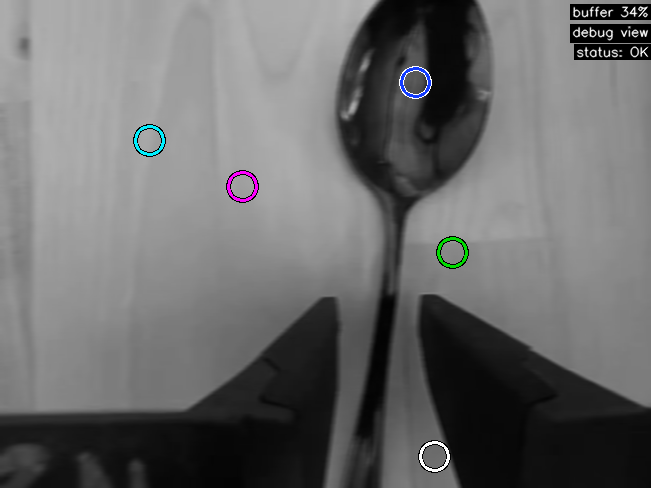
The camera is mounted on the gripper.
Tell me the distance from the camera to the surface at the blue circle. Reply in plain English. The surface at the blue circle sits about 0.110 m away.
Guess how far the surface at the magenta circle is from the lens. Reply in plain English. The depth is 0.118 m.
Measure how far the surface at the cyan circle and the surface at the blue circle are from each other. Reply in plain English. 0.071 m or so.
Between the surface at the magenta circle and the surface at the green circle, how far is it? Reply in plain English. approx 0.059 m
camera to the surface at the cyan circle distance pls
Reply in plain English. Looks like 0.118 m.
